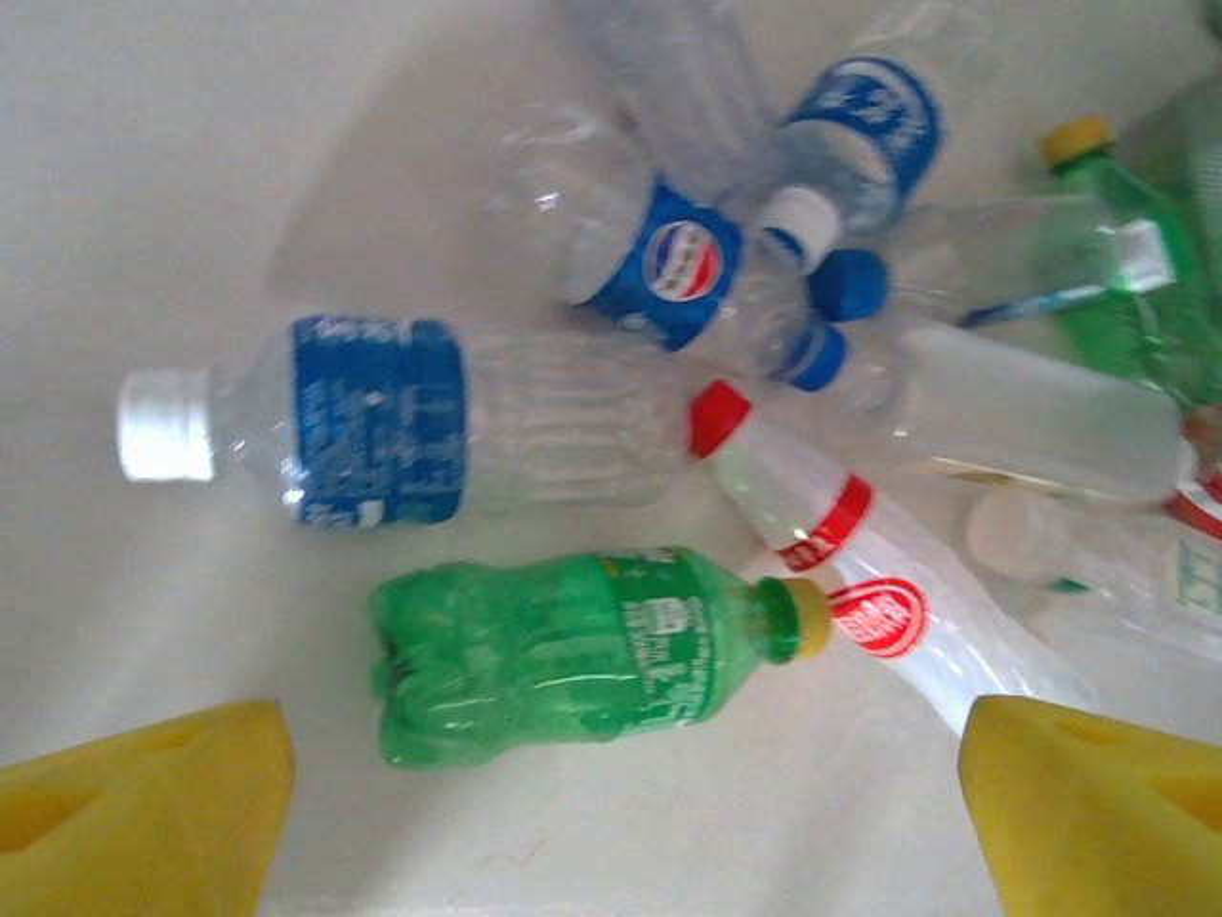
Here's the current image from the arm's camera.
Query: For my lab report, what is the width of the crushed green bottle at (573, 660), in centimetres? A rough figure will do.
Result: 6
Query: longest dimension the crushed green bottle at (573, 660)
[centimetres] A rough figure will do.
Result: 16
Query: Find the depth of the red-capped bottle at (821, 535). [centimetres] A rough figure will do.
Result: 28
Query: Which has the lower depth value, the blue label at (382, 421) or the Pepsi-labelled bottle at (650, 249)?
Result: blue label
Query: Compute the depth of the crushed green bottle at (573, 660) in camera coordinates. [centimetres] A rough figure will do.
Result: 22
